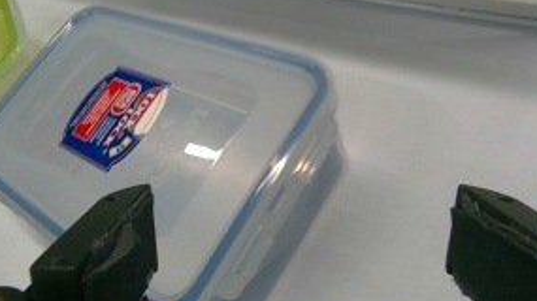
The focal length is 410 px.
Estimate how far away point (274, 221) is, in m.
0.162
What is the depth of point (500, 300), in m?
0.078
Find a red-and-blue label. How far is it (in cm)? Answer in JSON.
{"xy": [113, 117], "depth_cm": 19.5}
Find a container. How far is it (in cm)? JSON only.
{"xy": [161, 104], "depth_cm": 18.8}
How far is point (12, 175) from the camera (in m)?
0.207
